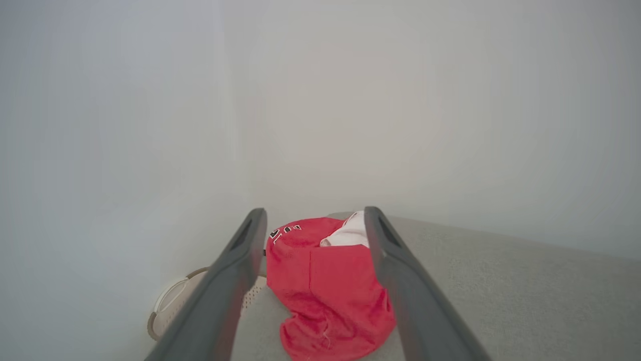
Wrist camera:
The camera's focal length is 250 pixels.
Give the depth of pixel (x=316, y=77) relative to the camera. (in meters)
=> Somewhere near 0.610 m.
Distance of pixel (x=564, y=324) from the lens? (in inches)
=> 10.5 in from the camera.
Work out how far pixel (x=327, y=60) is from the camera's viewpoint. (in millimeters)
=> Roughly 584 mm.
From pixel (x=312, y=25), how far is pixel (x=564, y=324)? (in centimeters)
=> Roughly 66.5 cm in a straight line.
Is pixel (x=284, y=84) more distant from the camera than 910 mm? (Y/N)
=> N
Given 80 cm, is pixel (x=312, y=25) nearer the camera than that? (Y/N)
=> Y
